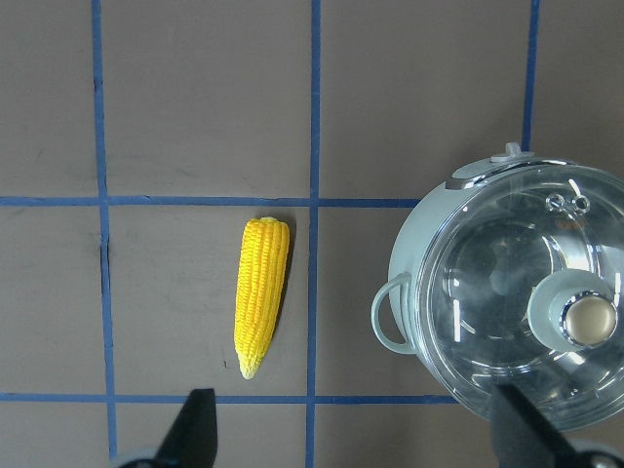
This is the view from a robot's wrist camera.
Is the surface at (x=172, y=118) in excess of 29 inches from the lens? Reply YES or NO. NO.
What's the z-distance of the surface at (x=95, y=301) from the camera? 21 inches.
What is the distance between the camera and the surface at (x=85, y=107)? 20 inches.
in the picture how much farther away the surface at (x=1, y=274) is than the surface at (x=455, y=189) 4 inches.
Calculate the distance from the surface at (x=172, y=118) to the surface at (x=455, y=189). 12 inches.
